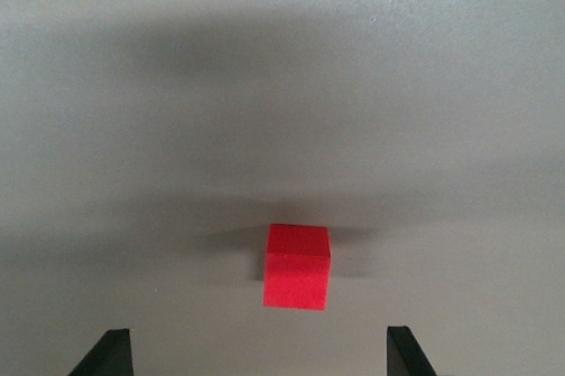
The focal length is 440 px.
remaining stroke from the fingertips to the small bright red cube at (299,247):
3.1in
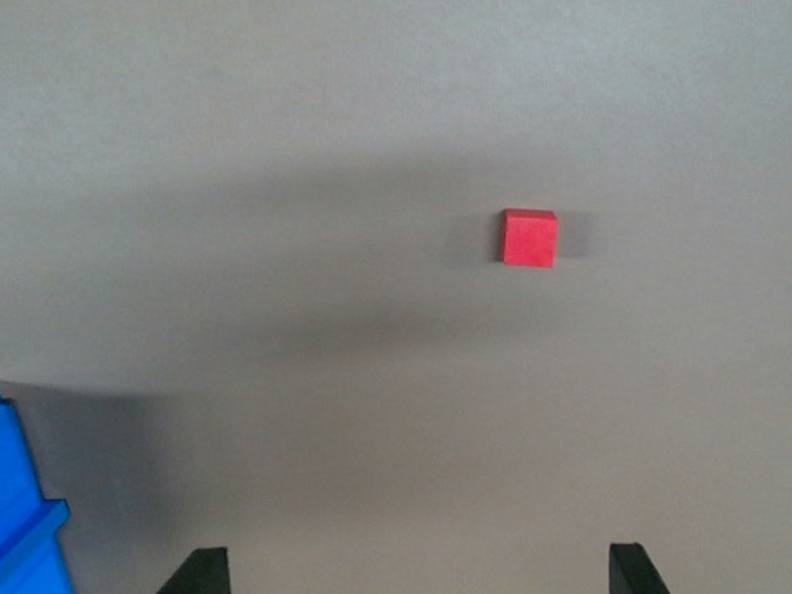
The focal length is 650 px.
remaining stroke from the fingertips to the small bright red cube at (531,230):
11.6in
